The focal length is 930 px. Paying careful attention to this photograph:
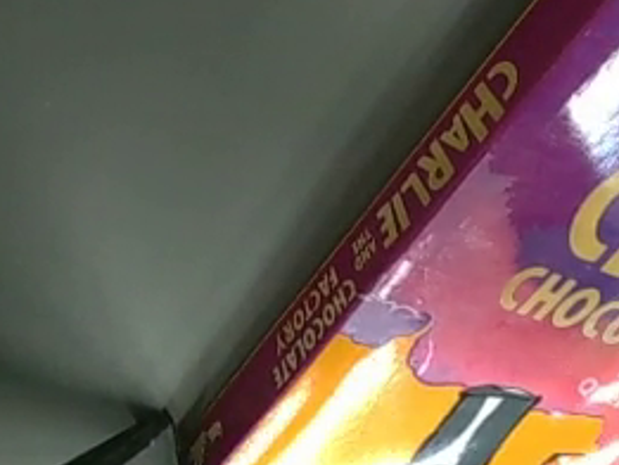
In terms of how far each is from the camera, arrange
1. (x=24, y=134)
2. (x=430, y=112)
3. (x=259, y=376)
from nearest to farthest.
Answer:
1. (x=24, y=134)
2. (x=430, y=112)
3. (x=259, y=376)

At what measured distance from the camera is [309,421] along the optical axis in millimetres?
144

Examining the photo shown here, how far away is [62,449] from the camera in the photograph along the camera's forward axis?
14.6 cm

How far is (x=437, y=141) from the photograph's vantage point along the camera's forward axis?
12.6 centimetres

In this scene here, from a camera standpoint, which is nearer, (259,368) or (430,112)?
(430,112)

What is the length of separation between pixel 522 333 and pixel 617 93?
4.1cm

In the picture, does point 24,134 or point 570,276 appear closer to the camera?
point 24,134

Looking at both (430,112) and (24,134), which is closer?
(24,134)

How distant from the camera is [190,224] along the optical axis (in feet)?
0.399

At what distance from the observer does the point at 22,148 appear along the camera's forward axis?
10.3cm

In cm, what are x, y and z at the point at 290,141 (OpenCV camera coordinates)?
(-0.2, -1.1, 11.8)

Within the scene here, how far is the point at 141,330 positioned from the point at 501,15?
65 mm

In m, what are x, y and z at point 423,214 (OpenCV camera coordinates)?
(0.016, -0.002, 0.126)

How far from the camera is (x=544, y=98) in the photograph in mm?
116

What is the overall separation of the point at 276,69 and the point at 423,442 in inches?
2.84

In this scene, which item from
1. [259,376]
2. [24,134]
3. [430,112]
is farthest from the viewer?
[259,376]

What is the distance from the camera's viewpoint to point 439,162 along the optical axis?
12.5 cm

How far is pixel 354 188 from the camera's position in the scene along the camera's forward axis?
0.129 meters

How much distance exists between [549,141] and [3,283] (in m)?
0.070

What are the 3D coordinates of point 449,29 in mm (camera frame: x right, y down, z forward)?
(17, -25, 115)

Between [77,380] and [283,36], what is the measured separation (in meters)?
0.060

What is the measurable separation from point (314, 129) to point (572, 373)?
0.063 meters

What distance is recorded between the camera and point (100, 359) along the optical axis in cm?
13.4
